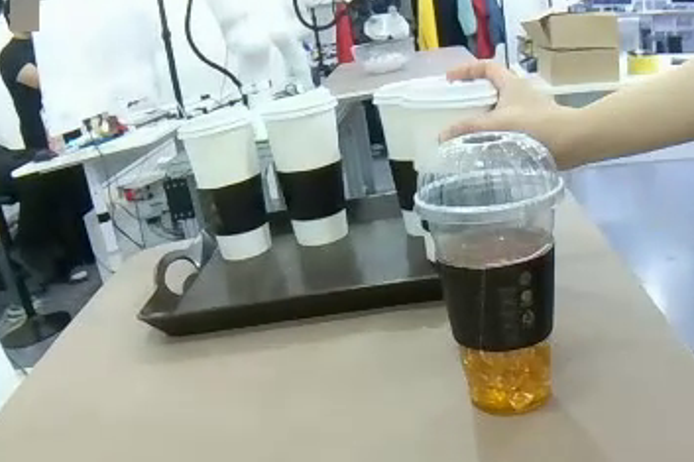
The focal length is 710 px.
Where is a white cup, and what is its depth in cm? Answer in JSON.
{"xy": [217, 138], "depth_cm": 73.1}
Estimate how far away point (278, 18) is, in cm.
248.3
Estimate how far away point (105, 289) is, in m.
0.800
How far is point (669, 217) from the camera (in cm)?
331.2
